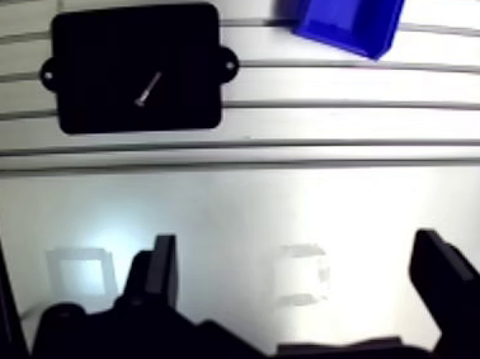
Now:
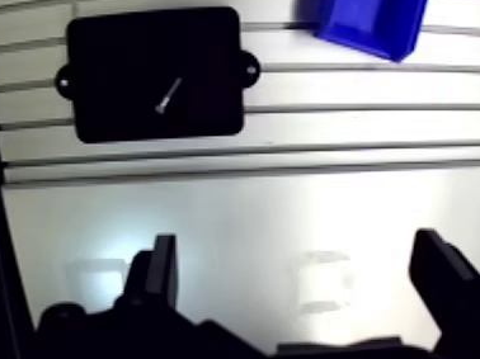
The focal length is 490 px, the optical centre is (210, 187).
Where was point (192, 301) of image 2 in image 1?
hidden
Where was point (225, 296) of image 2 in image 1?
[203, 287]
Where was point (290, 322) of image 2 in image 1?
[265, 315]
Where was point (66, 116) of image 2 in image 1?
[50, 107]
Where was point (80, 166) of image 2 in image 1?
[63, 157]
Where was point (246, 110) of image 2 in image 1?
[225, 105]
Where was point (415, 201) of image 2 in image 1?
[397, 198]
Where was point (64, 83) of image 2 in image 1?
[48, 75]
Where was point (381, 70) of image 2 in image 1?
[360, 67]
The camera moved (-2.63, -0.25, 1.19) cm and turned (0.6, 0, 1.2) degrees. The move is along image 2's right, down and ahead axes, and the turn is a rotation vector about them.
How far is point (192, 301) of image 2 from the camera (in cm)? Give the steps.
Match in image 1: hidden, so can't triangulate
Estimated depth ≈ 64.6 cm
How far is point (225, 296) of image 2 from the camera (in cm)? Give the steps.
Match in image 1: (203, 287)
Lens distortion: small
With the camera's turn undone = (203, 287) rotated by (-0.6, 0, -1.2) degrees = (205, 292)
Shift in x = 205 - 225 = -20 px
Pixels from centre = 205 - 210 = -5 px
Depth = (focal length · move right - pixels from centre · move ahead) / shift = (490 · (-2.63) - (-5) · 1.19) / (-20) = (-1288.7 - (-5.95)) / (-20) = -1282.75 / (-20) = 64.1 cm
